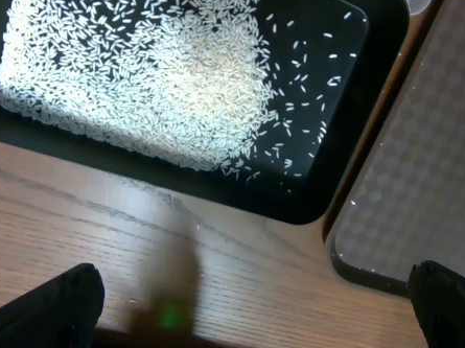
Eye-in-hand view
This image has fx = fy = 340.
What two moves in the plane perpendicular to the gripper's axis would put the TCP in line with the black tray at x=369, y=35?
93mm right / 43mm up
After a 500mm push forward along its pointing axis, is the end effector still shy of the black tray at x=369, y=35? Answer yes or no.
no
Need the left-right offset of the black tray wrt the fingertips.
93mm right
